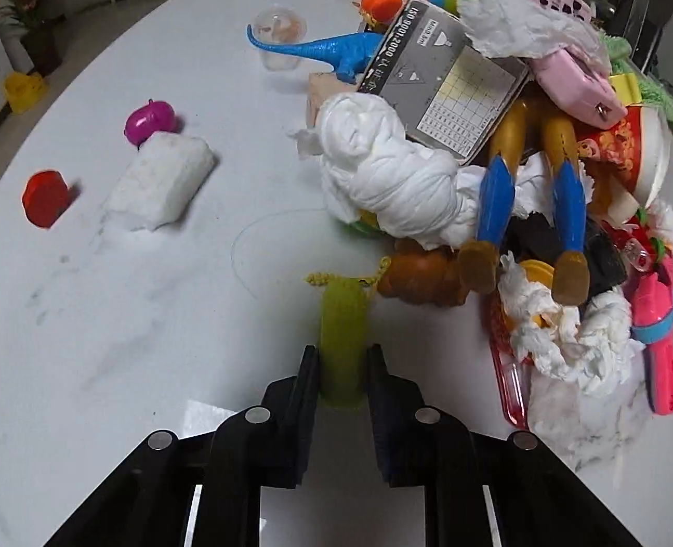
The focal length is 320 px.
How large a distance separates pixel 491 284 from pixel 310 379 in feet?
0.21

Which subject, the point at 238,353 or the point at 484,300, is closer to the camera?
the point at 238,353

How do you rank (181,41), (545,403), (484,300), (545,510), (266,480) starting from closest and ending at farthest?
1. (545,510)
2. (266,480)
3. (545,403)
4. (484,300)
5. (181,41)

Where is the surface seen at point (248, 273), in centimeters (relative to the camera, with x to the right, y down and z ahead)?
(-4.0, 0.0, 14.0)

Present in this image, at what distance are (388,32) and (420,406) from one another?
0.403 ft

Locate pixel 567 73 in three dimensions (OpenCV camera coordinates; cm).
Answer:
(7.6, -6.7, 6.9)

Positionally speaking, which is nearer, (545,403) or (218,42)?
(545,403)

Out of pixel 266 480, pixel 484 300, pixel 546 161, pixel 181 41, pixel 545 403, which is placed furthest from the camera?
pixel 181 41

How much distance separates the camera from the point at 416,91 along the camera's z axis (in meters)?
0.10

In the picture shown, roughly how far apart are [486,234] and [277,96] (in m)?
0.17

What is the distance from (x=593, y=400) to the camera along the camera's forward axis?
0.439 ft

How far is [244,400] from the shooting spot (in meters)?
0.12

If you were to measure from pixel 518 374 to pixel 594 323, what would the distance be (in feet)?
0.17

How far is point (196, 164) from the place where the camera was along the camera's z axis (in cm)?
14.4

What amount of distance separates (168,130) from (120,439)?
0.16 m

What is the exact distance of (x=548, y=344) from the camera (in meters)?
0.10

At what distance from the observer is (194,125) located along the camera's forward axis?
17.2cm

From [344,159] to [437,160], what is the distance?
0.03m

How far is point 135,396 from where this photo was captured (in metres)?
0.11

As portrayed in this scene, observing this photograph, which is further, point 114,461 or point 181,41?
point 181,41

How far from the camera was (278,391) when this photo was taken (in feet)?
0.31

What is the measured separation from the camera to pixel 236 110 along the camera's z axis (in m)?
0.18

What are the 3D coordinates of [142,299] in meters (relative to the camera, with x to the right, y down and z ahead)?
(-0.090, 0.011, 0.129)
